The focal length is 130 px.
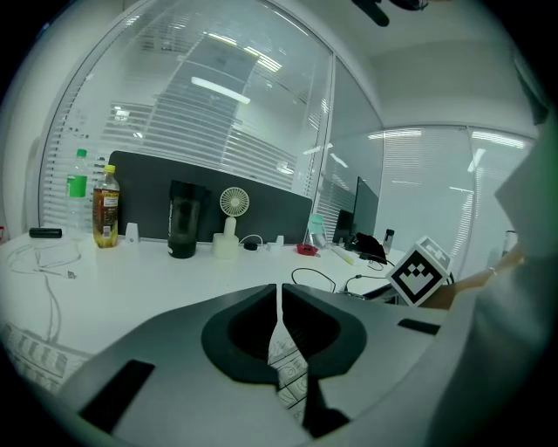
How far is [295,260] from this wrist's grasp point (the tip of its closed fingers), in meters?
0.38

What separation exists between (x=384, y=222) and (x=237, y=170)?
173.4cm

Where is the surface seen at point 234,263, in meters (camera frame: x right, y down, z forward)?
(-0.122, 0.120, 0.355)

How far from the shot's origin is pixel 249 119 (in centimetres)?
45.7

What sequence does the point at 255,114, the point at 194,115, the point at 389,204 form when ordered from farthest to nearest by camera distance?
the point at 389,204
the point at 255,114
the point at 194,115

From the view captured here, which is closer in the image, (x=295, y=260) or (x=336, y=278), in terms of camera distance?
(x=336, y=278)

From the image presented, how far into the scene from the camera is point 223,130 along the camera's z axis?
1.359 ft

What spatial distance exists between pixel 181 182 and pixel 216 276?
229 mm

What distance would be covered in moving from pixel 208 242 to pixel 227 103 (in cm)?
53.0

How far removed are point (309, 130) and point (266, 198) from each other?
1.597 ft

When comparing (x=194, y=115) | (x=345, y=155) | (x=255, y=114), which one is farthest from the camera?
(x=345, y=155)

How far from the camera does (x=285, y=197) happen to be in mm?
545

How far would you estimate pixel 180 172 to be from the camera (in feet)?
1.04

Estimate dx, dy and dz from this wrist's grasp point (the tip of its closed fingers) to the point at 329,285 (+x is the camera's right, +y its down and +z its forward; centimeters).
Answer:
(13.5, 12.6, 22.5)

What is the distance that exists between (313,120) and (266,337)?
0.90m

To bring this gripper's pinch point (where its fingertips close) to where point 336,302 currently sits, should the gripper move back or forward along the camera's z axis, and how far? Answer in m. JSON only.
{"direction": "back", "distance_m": 0.045}

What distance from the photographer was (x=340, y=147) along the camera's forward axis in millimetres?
800

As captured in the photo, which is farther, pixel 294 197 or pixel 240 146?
pixel 294 197

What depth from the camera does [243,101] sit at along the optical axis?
42.3 cm

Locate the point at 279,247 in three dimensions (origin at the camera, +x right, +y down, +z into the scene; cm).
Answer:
(0.6, 10.8, 52.7)

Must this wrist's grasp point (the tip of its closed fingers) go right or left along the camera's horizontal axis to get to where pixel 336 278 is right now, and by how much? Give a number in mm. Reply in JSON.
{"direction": "right", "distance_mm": 181}

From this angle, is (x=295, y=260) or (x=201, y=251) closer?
(x=201, y=251)

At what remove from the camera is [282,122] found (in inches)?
21.32

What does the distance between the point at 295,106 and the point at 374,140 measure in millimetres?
1235

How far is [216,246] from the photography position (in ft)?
1.16

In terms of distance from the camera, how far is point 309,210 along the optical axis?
649 millimetres

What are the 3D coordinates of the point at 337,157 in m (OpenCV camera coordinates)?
(0.405, -0.431, 0.800)
